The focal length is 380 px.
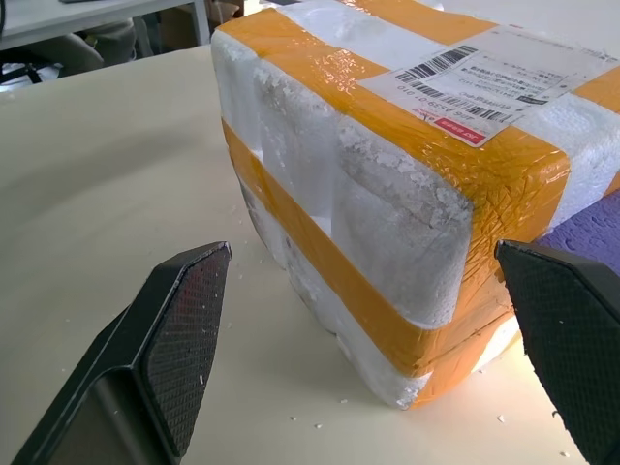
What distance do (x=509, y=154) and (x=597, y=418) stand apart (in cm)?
7.5

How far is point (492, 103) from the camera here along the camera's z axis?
0.452ft

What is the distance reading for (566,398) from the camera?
7.4 centimetres

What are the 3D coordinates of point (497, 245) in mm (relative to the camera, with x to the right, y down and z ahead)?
(51, 4, 102)

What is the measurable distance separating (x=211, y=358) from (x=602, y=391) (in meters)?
0.077

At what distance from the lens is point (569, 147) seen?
0.118 m

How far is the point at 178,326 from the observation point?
0.070 metres

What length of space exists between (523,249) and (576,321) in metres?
0.023

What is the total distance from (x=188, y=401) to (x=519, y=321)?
78mm

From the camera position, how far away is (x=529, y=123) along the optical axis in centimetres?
12.7

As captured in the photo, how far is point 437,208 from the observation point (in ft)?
0.365

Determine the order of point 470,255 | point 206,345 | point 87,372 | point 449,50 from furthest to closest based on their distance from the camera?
point 449,50 > point 470,255 > point 206,345 > point 87,372

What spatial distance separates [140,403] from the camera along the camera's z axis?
6.0 centimetres

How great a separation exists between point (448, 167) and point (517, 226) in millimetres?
33

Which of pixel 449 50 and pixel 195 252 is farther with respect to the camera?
pixel 449 50

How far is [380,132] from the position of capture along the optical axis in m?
0.128

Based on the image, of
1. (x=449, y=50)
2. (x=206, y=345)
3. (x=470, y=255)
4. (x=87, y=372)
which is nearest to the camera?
(x=87, y=372)

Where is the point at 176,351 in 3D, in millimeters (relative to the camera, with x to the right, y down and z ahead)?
(-23, 21, 69)

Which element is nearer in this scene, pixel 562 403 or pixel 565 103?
pixel 562 403

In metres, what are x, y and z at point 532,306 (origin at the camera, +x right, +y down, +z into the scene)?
(0.052, 0.017, 0.087)

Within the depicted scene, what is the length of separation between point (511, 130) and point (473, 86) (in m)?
0.034

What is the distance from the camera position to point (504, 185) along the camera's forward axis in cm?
10.8
